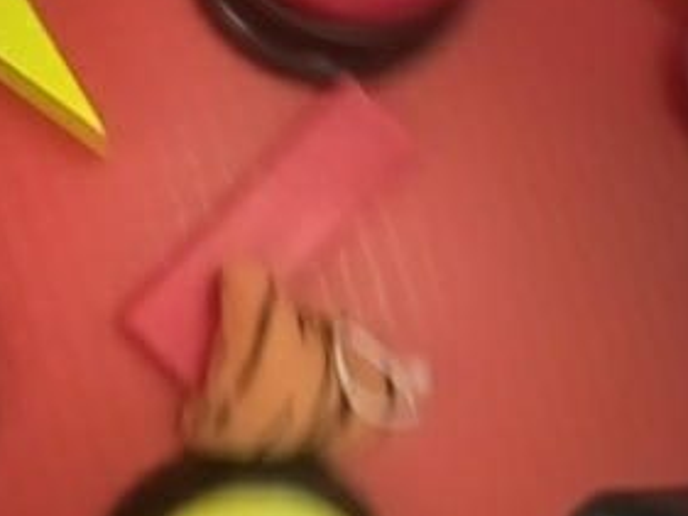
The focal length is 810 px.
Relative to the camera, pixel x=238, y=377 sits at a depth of 0.187 metres.
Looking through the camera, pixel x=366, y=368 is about 0.203 metres away.
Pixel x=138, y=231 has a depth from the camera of 0.223 metres.
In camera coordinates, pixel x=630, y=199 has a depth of 0.260 metres.
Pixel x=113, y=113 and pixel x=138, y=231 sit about 0.034 metres from each other.
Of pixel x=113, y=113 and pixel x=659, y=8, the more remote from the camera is pixel x=659, y=8.
